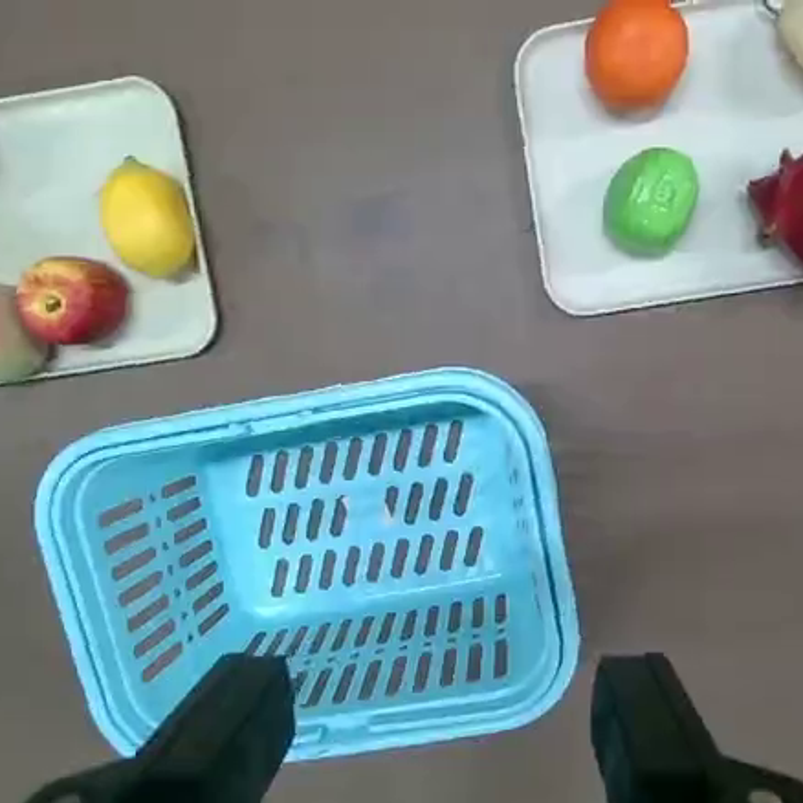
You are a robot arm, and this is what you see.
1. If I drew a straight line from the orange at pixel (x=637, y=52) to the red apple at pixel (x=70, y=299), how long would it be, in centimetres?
45.2 cm
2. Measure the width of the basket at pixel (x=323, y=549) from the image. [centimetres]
32.4 cm
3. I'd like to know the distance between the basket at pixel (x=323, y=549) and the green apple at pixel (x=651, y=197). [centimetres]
39.2 cm
